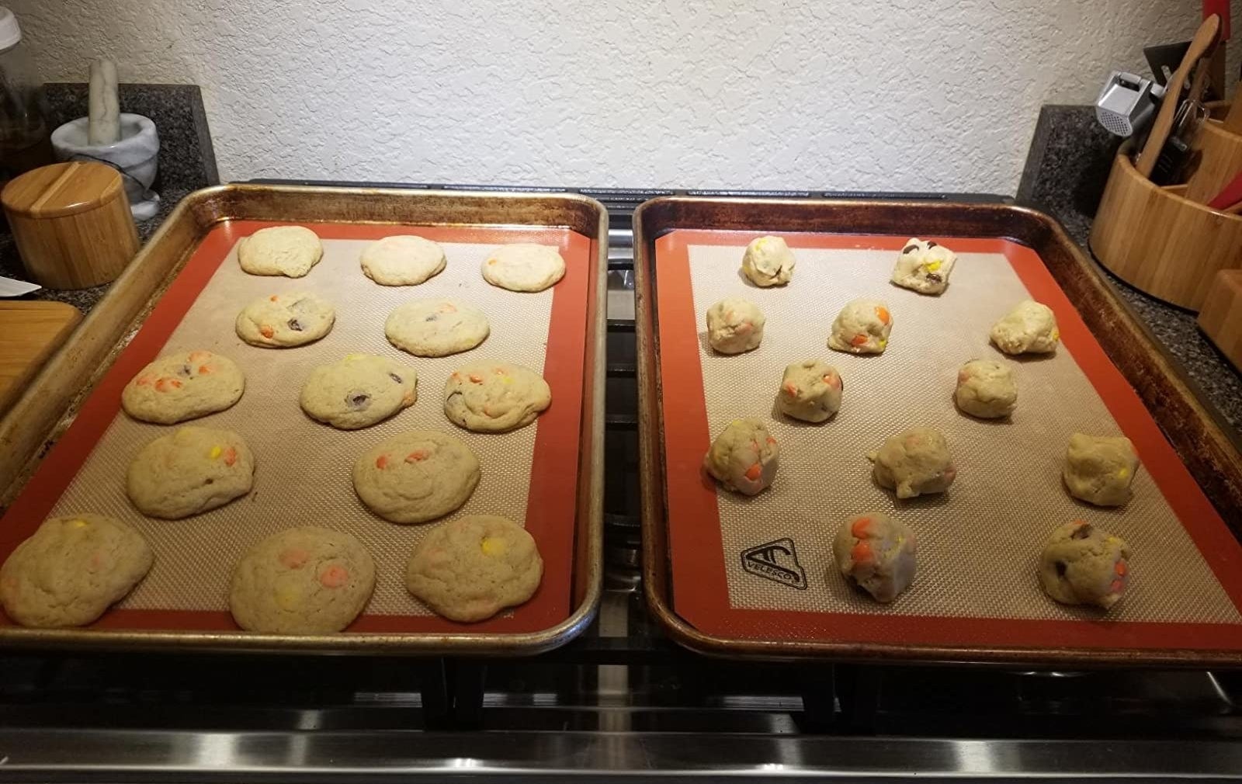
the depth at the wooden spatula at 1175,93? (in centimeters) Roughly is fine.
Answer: 87 cm
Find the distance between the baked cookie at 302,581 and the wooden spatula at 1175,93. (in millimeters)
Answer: 712 mm
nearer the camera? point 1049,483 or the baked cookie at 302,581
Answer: the baked cookie at 302,581
